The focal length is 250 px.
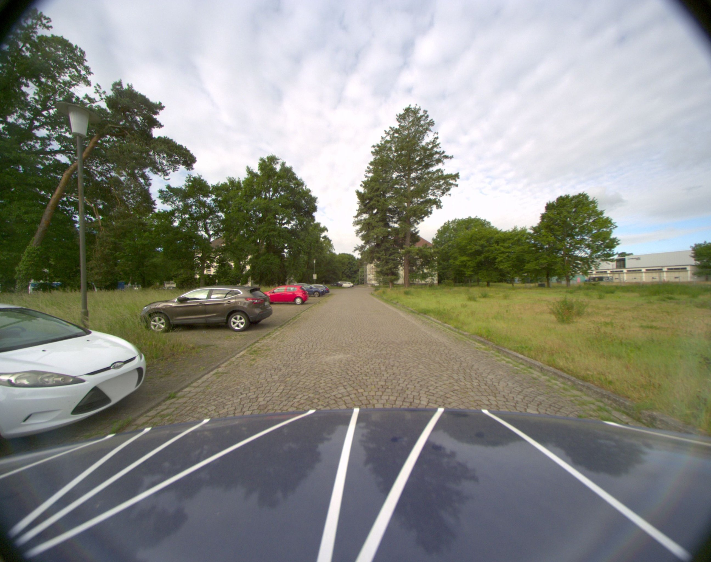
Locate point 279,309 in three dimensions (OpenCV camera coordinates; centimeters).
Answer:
(-505, 170, 1633)

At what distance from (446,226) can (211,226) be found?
178ft

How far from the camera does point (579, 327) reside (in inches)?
340

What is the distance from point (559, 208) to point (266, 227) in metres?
43.3

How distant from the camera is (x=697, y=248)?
7590cm

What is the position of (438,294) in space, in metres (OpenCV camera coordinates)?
(8.40, 1.13, 25.79)

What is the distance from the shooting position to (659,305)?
1331 cm

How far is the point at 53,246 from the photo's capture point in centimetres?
2226

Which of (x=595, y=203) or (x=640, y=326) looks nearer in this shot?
(x=640, y=326)

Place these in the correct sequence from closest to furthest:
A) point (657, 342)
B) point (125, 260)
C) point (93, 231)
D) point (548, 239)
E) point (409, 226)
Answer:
point (657, 342)
point (93, 231)
point (548, 239)
point (409, 226)
point (125, 260)

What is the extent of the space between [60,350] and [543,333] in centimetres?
1033

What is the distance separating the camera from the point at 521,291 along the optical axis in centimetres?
2776

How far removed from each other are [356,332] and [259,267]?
4092 centimetres

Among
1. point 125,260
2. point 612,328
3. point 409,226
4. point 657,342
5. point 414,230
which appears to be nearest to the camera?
point 657,342

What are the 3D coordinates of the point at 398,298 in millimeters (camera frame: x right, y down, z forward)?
(3451, 1239, 20855)

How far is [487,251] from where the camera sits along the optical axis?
45504 millimetres

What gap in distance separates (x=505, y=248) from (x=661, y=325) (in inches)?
1415

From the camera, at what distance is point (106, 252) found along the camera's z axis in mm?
21496

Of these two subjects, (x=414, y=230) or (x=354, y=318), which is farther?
(x=414, y=230)

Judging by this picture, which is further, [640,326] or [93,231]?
[93,231]

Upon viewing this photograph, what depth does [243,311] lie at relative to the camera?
28.0 feet

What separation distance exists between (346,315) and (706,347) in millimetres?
11155

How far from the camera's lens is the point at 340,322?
10.4 metres
